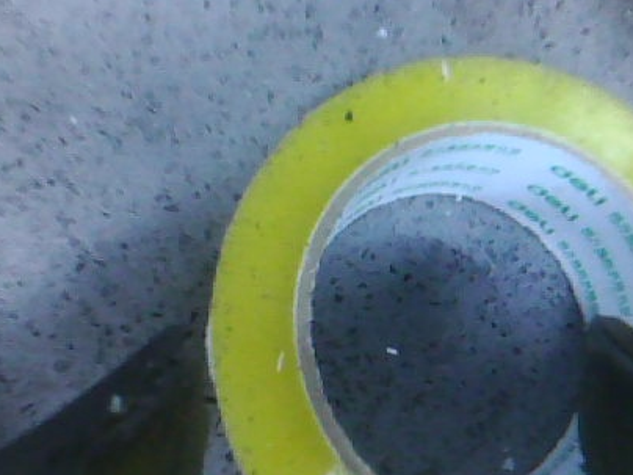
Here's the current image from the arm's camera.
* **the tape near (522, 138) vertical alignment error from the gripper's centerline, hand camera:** Up 2.6 cm.
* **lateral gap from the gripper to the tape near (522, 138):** Right 2.8 cm.
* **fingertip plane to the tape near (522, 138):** 5.6 cm.
